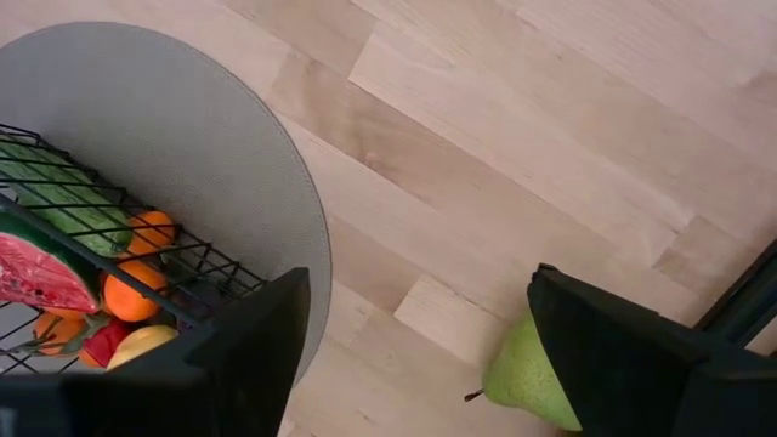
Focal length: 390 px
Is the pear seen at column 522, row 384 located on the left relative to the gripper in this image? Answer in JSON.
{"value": false}

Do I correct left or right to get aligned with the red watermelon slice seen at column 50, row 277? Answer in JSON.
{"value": "left"}

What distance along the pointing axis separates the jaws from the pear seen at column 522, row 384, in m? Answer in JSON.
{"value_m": 0.101}

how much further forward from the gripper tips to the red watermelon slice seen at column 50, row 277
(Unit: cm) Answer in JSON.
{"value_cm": 13.8}

